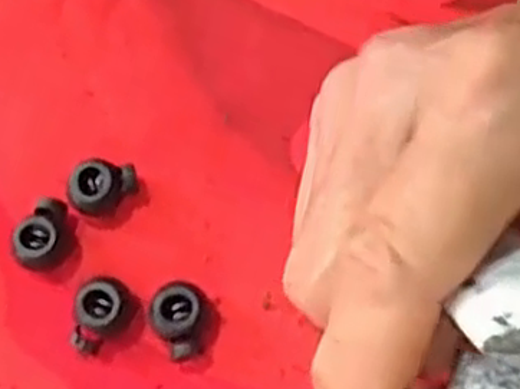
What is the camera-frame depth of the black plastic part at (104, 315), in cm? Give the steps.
Edges: (96, 276), (96, 354)
Real size parallel to the image plane ~ 2.0 cm
Apparent size = 354 - 276 = 78 px
Focal length ~ 900 px
Distance from the camera = focal length * real size / apparent size = 900 * 2.0 / 78 = 23.1 cm
